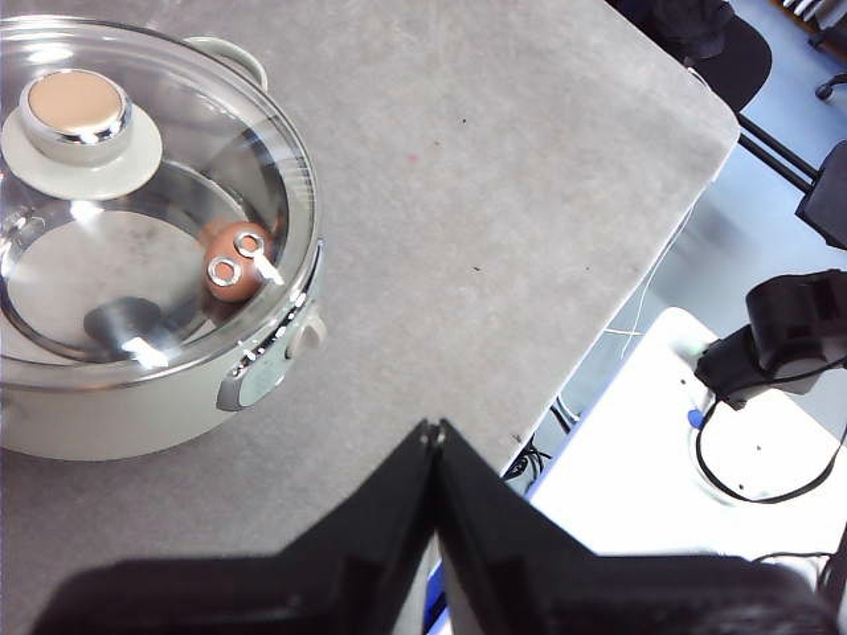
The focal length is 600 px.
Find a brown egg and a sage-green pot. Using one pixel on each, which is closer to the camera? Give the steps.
Brown egg: pixel (228, 244), depth ≈ 33.4 cm
Sage-green pot: pixel (119, 404), depth ≈ 29.9 cm
Compare the depths: 29.9 < 33.4
Answer: sage-green pot
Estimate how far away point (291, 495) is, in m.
0.418
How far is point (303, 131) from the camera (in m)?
0.569
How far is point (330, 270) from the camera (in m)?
0.511
